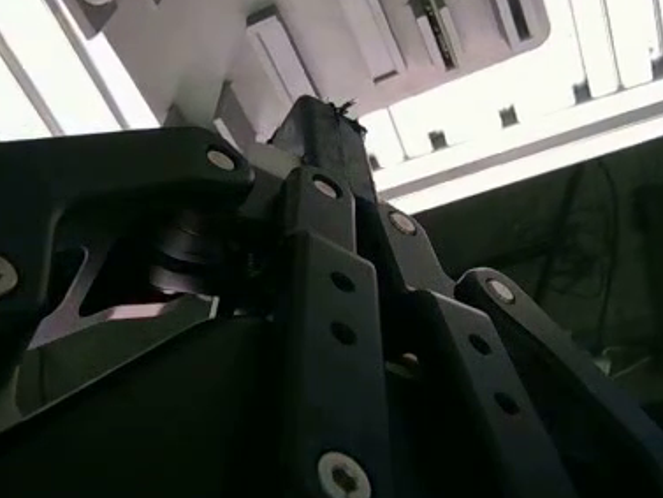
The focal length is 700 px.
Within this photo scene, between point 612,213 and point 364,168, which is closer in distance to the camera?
point 364,168

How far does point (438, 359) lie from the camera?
9.3cm

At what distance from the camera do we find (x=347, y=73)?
1.168 feet

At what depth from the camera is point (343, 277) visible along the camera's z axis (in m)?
0.10

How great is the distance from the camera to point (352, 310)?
89mm

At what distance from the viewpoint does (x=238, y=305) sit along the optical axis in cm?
11.0

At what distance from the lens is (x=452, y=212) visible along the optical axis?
142.6 cm

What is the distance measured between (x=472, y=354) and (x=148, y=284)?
0.05 m

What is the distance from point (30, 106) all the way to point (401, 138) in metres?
0.21

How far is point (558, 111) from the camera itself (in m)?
0.38

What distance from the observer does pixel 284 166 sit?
13.0 cm

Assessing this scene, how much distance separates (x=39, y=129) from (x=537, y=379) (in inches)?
13.67

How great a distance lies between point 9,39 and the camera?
0.35m

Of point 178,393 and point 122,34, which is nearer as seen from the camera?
point 178,393

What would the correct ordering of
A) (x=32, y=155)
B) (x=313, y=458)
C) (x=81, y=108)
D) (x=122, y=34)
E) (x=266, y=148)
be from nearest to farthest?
(x=313, y=458)
(x=32, y=155)
(x=266, y=148)
(x=122, y=34)
(x=81, y=108)

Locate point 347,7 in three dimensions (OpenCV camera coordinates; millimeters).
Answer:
(8, -116, 327)

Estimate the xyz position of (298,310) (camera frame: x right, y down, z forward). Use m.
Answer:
(-0.004, 0.007, 0.084)

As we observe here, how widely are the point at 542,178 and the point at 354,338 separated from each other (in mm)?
1369

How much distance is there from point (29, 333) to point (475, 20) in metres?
0.31

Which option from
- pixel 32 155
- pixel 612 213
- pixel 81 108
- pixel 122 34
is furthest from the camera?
pixel 612 213

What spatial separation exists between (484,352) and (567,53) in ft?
1.01

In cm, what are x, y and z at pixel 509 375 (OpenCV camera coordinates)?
(2.3, 1.6, 9.3)
